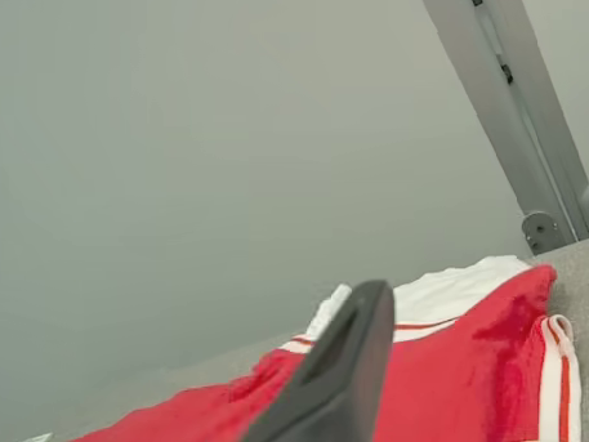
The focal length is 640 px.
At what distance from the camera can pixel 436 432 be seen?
23.1 centimetres

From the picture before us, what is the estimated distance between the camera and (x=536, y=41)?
51.8 centimetres

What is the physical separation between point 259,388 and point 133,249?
0.46m

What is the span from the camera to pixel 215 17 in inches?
23.76

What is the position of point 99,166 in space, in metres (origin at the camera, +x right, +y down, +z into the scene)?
(-0.188, -0.053, 0.734)

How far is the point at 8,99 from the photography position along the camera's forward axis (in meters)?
0.72

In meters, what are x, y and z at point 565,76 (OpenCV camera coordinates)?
(0.232, -0.129, 0.524)

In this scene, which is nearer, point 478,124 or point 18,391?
point 478,124

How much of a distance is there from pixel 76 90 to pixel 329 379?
0.66 metres

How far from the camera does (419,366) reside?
10.95 inches

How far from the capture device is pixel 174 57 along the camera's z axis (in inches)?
25.07

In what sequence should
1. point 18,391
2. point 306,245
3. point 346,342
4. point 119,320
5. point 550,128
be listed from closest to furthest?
point 346,342 → point 550,128 → point 306,245 → point 119,320 → point 18,391

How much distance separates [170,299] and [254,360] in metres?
0.42

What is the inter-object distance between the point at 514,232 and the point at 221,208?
30.7 cm

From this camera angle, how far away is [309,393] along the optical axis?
8.4 centimetres

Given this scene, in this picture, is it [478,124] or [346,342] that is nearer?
[346,342]

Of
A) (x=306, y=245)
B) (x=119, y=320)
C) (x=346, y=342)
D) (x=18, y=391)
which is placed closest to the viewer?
(x=346, y=342)

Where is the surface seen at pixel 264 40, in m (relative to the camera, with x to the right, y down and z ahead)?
(-0.023, -0.158, 0.600)

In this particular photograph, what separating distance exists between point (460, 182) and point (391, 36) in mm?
152

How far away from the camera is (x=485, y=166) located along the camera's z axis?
59.2 cm

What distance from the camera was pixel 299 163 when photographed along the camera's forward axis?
0.66 metres

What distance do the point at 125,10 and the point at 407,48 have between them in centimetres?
24.9

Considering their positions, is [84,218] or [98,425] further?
[84,218]
